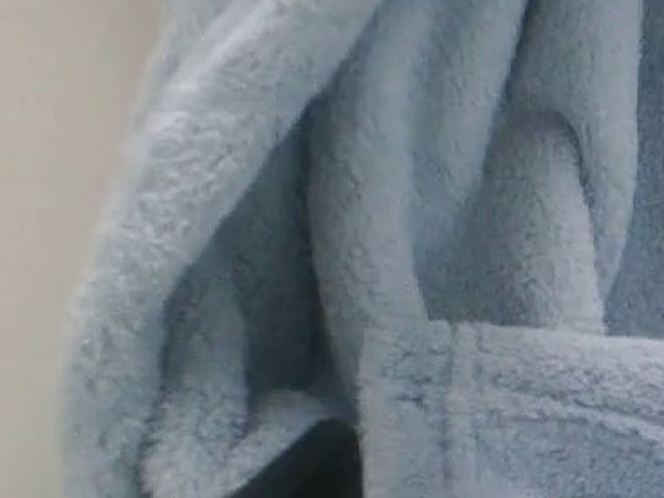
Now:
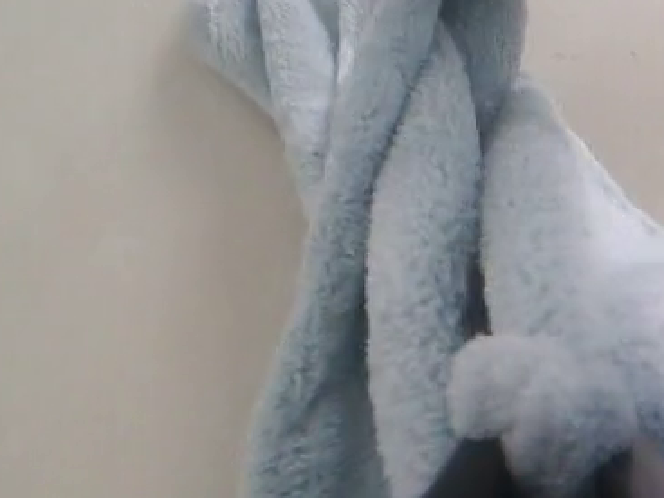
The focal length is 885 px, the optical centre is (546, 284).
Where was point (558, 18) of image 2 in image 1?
out of view
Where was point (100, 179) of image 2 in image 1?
out of view
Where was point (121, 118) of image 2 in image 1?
out of view
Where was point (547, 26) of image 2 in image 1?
out of view
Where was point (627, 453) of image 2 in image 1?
on the gripper
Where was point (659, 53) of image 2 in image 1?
out of view
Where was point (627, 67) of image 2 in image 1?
out of view
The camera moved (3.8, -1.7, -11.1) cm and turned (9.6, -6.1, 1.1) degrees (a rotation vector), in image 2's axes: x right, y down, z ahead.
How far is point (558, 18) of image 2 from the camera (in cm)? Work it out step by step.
Match in image 1: out of view, so can't triangulate
Estimated depth: about 42.9 cm
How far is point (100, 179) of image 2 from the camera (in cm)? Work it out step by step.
Match in image 1: out of view, so can't triangulate
Estimated depth: about 39.7 cm
